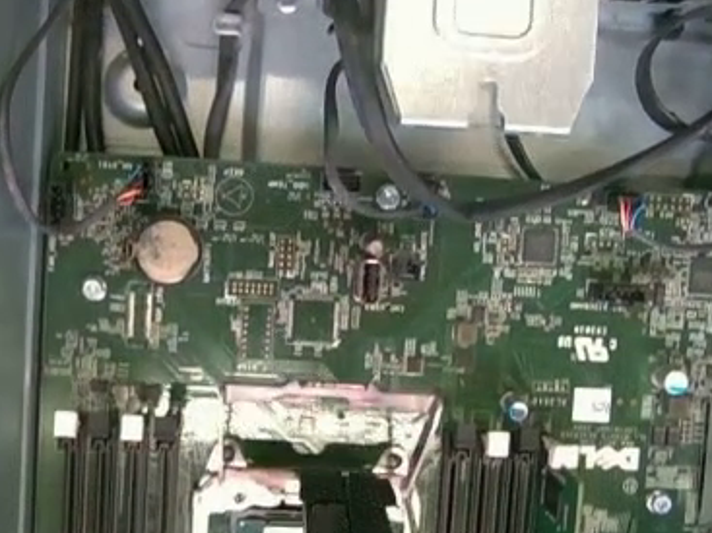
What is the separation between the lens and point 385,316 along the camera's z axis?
26.2cm

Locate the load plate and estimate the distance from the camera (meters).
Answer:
(328, 419), 0.264 meters

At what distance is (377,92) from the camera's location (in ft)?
0.592

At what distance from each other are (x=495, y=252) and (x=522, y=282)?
0.014 meters

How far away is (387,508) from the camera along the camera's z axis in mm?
143

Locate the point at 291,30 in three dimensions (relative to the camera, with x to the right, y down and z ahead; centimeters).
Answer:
(-2.2, -8.2, 26.1)

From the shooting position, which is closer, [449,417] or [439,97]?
[439,97]

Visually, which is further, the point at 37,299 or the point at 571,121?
the point at 37,299

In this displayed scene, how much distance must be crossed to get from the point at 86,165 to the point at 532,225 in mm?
151

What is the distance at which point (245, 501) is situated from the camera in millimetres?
257

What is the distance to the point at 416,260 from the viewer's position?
0.259 meters

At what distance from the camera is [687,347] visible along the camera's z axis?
275 mm

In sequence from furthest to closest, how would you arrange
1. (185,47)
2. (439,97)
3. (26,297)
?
(185,47)
(26,297)
(439,97)

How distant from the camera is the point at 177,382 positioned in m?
0.257

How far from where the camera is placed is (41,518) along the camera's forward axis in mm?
256

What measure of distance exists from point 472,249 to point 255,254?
7.3cm

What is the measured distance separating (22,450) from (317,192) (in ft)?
0.420

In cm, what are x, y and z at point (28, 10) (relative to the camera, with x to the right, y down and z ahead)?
(-9.8, -7.6, 21.8)
